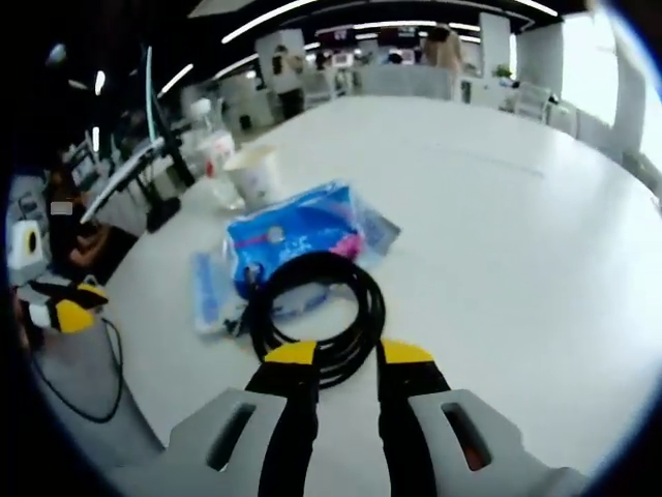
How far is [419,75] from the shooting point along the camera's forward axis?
75.3 cm

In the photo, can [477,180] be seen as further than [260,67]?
No

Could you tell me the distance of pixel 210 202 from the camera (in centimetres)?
35.0

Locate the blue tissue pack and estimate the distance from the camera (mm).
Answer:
(295, 238), 211 mm

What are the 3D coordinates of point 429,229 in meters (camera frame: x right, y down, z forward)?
(0.095, -0.015, 0.219)

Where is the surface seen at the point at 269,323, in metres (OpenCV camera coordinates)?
(-0.054, 0.062, 0.155)

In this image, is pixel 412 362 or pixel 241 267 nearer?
pixel 412 362

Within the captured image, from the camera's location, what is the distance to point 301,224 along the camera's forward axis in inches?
8.39

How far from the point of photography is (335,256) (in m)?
0.181

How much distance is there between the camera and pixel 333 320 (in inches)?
6.63

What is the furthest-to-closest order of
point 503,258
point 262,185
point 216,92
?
1. point 216,92
2. point 262,185
3. point 503,258

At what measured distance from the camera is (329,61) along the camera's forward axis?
2.485 meters

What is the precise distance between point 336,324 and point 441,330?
82mm

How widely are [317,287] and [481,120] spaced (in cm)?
68.4

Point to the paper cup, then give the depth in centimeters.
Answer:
(253, 171), 22.9 centimeters

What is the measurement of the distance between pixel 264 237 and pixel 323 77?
288.8cm

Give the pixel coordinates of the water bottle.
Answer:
(212, 155)

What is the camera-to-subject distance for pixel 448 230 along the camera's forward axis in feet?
0.703

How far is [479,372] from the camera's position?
0.114 meters

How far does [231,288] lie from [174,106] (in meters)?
4.704
